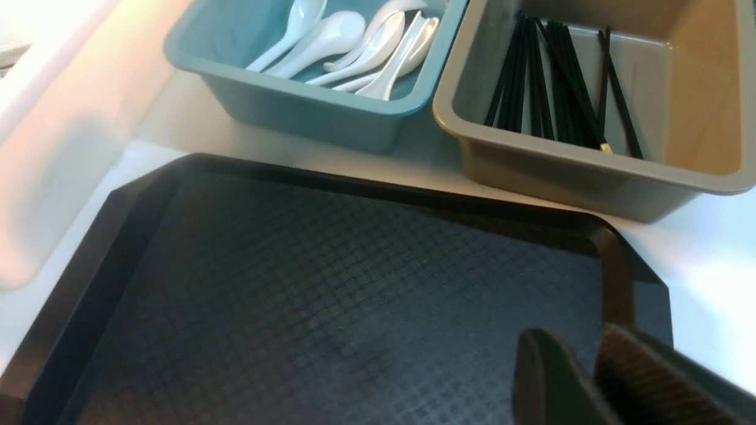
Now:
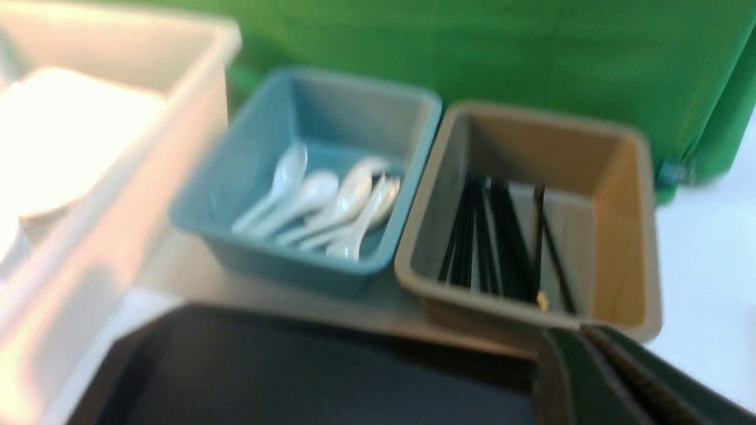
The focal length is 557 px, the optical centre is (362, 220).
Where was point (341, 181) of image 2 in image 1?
[367, 21]
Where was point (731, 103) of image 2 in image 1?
out of view
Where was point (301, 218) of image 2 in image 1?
[320, 63]
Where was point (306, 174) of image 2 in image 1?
[326, 15]
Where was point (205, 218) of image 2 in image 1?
[207, 56]
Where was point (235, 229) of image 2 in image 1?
[242, 69]
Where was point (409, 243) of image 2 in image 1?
[450, 80]
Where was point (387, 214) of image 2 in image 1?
[422, 57]
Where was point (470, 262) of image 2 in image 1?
[521, 108]
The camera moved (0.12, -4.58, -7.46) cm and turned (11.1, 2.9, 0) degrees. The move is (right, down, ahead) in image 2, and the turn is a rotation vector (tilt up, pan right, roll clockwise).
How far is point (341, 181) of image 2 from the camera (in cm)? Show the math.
Same point in image 1: (367, 21)
Lens distortion: small
With the camera's turn undone = (367, 21) rotated by (-11.1, -2.9, 0) degrees = (339, 136)
Shift in y = 136 - 181 = -45 px
Pixels from centre = 136 - 220 = -84 px
Depth = (focal length * move down - pixels from centre * move ahead) / shift = (557 * (-4.58) - (-84) * (-7.46)) / (-45) = (-2551.06 - 626.64) / (-45) = -3177.7 / (-45) = 70.6 cm
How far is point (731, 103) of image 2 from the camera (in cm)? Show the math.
Same point in image 1: out of view, so can't triangulate
Depth: about 60.0 cm
